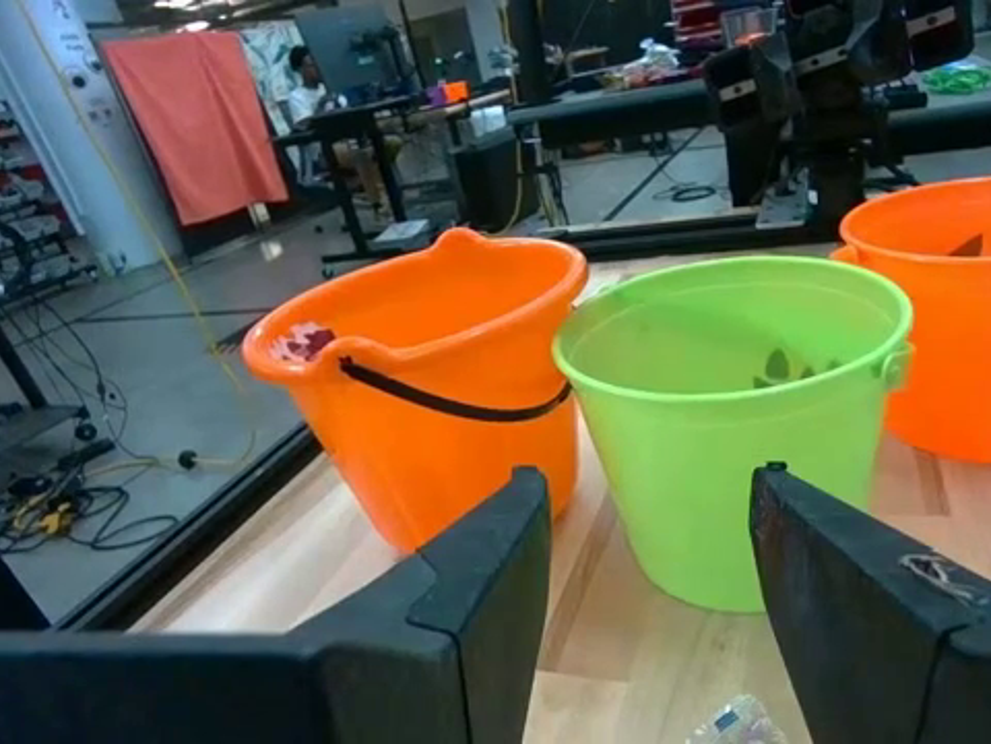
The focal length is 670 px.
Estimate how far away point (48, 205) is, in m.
4.36
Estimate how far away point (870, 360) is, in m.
0.23
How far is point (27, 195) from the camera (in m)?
4.29
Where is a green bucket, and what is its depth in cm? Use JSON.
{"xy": [731, 360], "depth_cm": 36.4}
